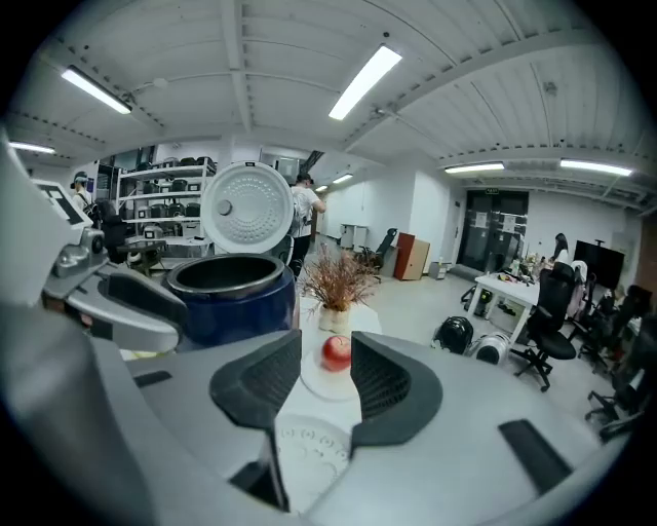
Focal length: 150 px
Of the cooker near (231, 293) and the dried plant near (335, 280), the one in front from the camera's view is the cooker.
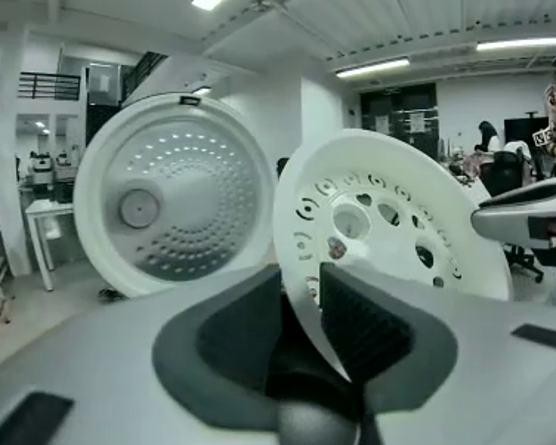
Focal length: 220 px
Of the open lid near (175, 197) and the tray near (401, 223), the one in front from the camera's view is the tray.
